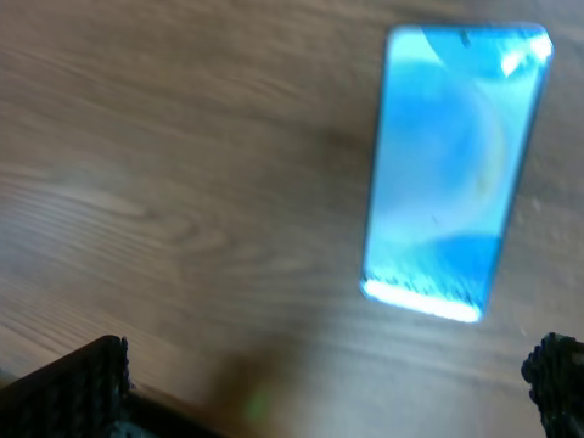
distance camera the phone at (455, 170)
Give it in centimetres. Digits only.

20.7

Let me know the depth of the surface at (397, 174). Give it in centimetres. Digits only.

22.0

Please estimate how far the surface at (329, 130) lies from the phone at (455, 170). Give it in centimetres. Digits only.

7.6

Need the farther of the surface at (408, 57) and the surface at (366, 368) from the camera.

surface at (366, 368)

Please tell me whether the surface at (329, 130) or the surface at (484, 40) is farther from the camera.

surface at (329, 130)

